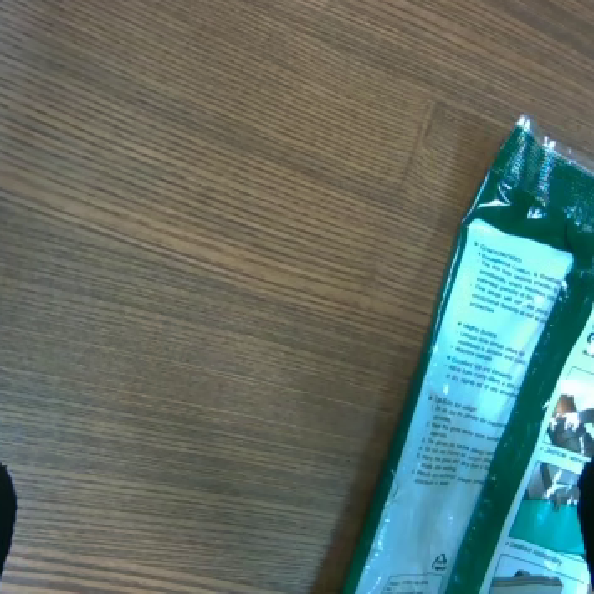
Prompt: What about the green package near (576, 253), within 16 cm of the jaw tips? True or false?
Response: false

